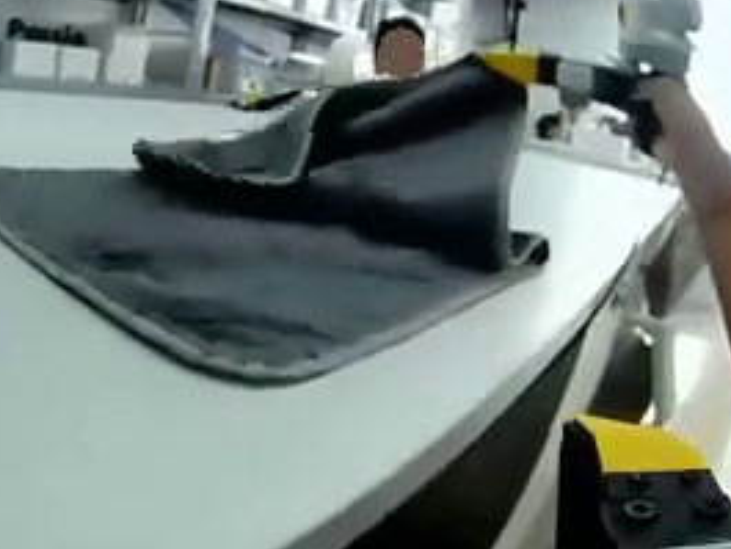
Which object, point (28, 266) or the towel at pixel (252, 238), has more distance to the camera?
towel at pixel (252, 238)
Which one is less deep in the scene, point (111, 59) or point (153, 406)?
point (153, 406)
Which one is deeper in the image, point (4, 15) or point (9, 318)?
point (4, 15)
